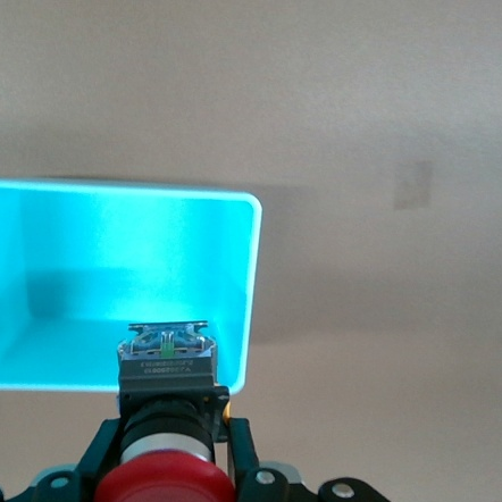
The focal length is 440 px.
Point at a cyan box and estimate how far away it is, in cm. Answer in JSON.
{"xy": [65, 261], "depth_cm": 28.6}
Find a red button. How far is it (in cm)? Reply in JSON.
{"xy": [168, 496], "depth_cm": 11.4}
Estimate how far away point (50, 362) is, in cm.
26.1
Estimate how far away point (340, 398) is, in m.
0.333
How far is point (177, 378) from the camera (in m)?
0.151
